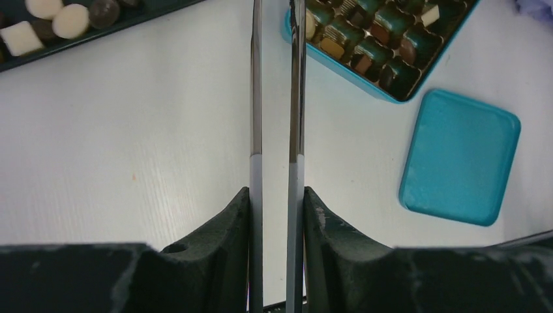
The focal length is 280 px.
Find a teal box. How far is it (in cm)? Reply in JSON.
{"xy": [413, 73], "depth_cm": 34.9}
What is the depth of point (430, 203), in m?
0.43
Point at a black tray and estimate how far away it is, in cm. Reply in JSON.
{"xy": [143, 14], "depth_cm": 29.9}
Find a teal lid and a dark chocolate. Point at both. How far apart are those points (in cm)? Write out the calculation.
Teal lid: at (467, 132), depth ≈ 43.2 cm
Dark chocolate: at (41, 25), depth ≈ 28.5 cm
Difference in the image plane ≈ 54.1 cm
Depth difference = 43.2 − 28.5 = 14.7 cm
Distance = √(difference in the image plane² + depth difference²) = √(54.1² + 14.7²) = 56.1 cm
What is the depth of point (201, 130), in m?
0.34
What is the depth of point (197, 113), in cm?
34.2
